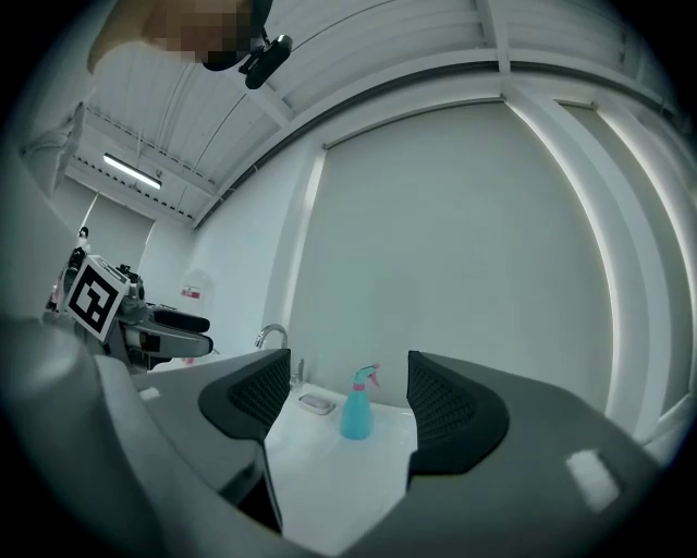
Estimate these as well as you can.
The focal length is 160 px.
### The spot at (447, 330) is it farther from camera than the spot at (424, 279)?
No.

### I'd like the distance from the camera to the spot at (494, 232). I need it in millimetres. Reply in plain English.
It's about 504 mm away.

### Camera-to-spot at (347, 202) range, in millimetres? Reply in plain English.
Looks like 932 mm.

